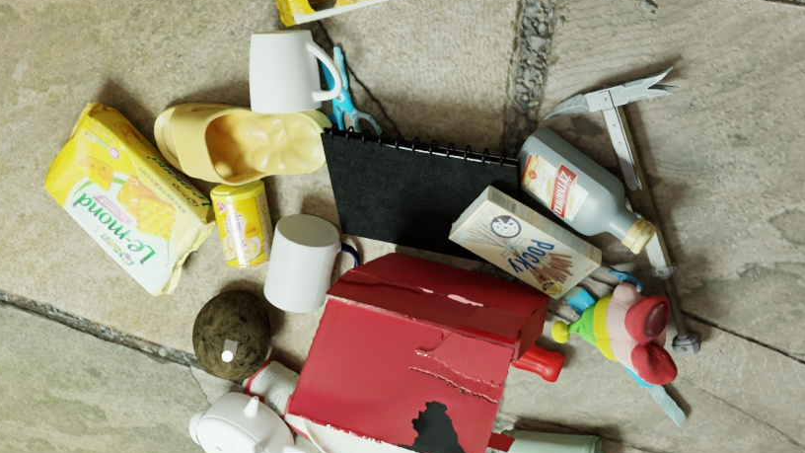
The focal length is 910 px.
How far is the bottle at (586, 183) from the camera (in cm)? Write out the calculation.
Endpoints: (521, 149), (648, 242)
Actual size ~ 16.7 cm
Size in the image = sqrt((648 - 521)**2 + (242 - 149)**2) = 157 px
Distance from the camera = focal length * actual size / size in the image = 910 * 16.7 / 157 = 96.8 cm
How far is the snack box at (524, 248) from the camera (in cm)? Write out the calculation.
Endpoints: (465, 208), (586, 278)
Actual size ~ 15.3 cm
Size in the image = sqrt((586 - 465)**2 + (278 - 208)**2) = 140 px
Distance from the camera = focal length * actual size / size in the image = 910 * 15.3 / 140 = 99.5 cm
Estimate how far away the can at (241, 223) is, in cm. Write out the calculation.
Endpoints: (236, 185), (251, 266)
Actual size ~ 10.4 cm
Size in the image = sqrt((251 - 236)**2 + (266 - 185)**2) = 82 px
Distance from the camera = focal length * actual size / size in the image = 910 * 10.4 / 82 = 115.4 cm
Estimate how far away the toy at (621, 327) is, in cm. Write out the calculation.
Endpoints: (552, 323), (675, 378)
Actual size ~ 14.7 cm
Size in the image = sqrt((675 - 552)**2 + (378 - 323)**2) = 135 px
Distance from the camera = focal length * actual size / size in the image = 910 * 14.7 / 135 = 99.1 cm
